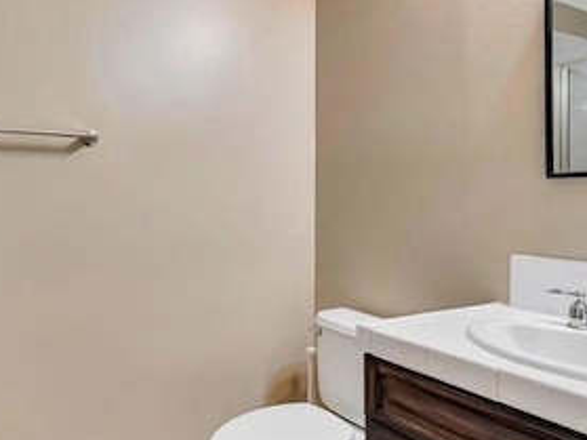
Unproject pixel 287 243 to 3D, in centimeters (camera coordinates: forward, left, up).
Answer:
(219, 4, -9)

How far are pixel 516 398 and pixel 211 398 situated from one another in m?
1.26

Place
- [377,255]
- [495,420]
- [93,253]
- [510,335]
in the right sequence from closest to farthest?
[495,420] < [510,335] < [93,253] < [377,255]

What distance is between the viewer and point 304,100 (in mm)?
2185

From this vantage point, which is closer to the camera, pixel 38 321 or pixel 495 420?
pixel 495 420

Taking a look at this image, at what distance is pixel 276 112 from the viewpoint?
83.0 inches

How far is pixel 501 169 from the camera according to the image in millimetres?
1624

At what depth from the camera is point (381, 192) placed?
1962mm

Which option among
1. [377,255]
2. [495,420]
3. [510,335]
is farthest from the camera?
[377,255]

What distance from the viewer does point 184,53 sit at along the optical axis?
1808mm

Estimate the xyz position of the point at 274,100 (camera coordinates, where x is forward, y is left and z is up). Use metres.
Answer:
(2.10, 0.09, 0.48)

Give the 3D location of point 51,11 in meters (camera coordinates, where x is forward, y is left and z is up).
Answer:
(1.48, 0.75, 0.65)

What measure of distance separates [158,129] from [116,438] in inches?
41.5

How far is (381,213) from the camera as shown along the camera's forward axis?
197cm

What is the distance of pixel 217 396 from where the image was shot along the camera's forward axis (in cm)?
202

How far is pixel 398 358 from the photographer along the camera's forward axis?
1.21 m

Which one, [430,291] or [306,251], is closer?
[430,291]

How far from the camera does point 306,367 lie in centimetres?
228

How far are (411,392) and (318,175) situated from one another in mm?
1165

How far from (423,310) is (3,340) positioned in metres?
1.31

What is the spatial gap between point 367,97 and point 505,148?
1.81 ft

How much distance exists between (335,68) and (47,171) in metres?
1.17

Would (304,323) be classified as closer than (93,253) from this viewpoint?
No
